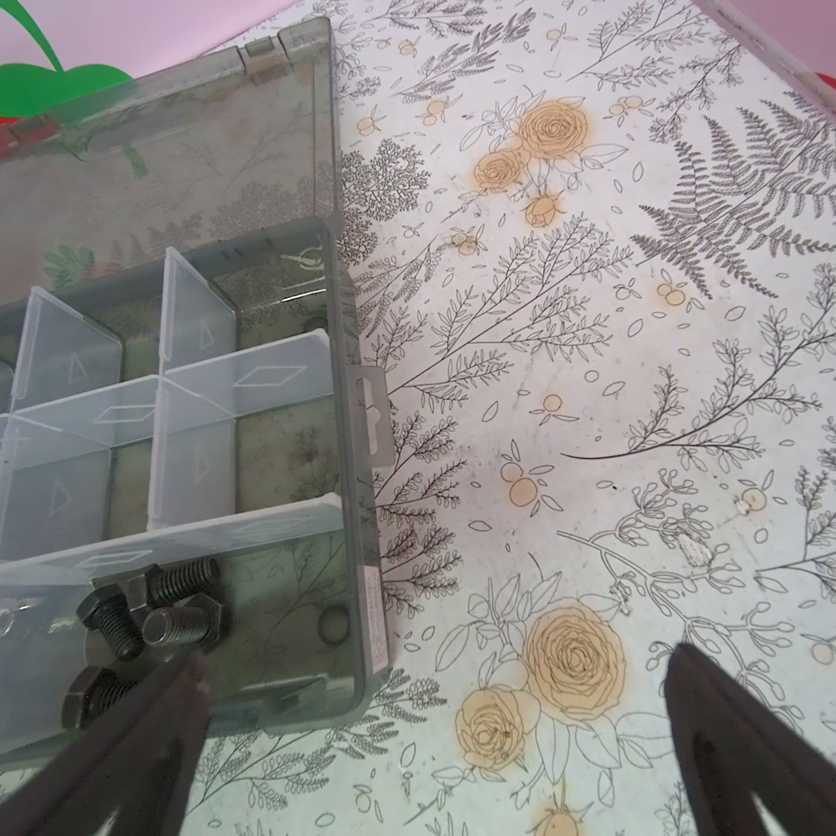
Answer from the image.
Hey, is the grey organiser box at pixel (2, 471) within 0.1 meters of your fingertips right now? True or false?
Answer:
False.
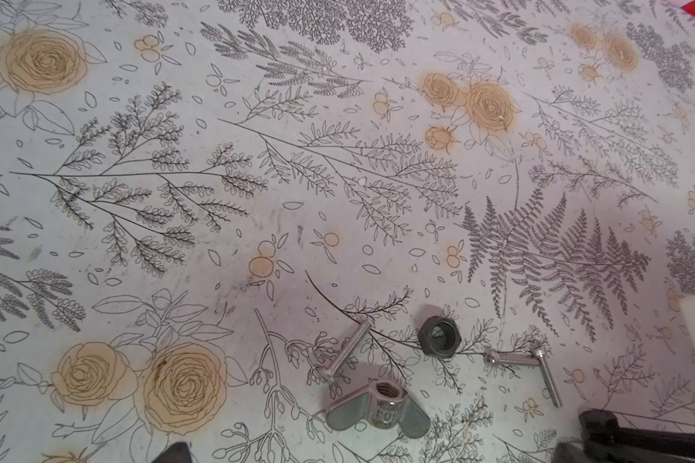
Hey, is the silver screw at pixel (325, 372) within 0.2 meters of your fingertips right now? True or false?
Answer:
True.
